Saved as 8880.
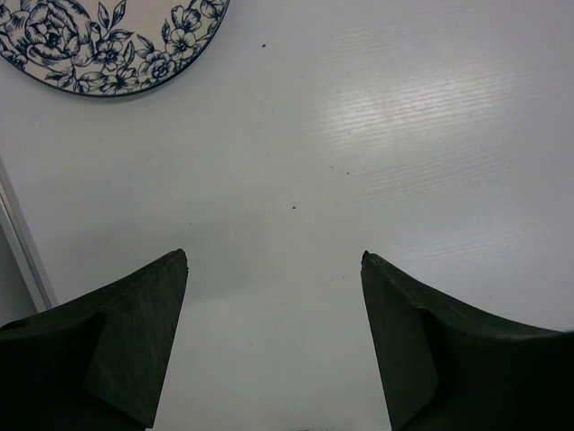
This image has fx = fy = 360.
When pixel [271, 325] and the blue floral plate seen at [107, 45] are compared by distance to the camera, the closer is the blue floral plate seen at [107, 45].
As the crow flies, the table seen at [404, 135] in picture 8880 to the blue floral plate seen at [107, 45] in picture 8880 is 26.6 cm.
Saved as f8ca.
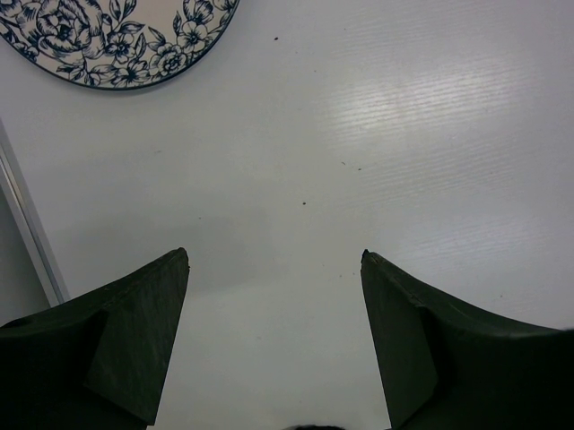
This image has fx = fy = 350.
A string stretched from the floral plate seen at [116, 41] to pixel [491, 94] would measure 32.4 cm.
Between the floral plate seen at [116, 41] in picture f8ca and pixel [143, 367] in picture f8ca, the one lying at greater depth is the floral plate seen at [116, 41] in picture f8ca.
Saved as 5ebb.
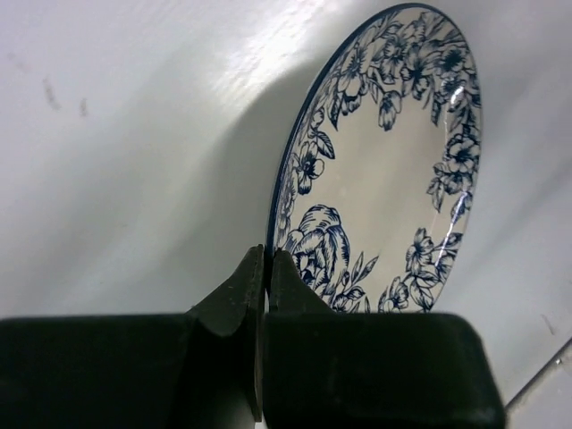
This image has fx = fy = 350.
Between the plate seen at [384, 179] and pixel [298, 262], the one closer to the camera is pixel [298, 262].
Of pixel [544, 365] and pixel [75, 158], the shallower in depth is pixel [75, 158].
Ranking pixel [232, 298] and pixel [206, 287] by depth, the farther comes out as pixel [206, 287].
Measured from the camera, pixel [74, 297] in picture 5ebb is 22.2 cm away.
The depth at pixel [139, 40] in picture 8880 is 29.1 cm.
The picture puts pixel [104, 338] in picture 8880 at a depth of 8.3 cm.
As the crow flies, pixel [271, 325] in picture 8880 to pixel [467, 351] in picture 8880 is 30.9 cm.
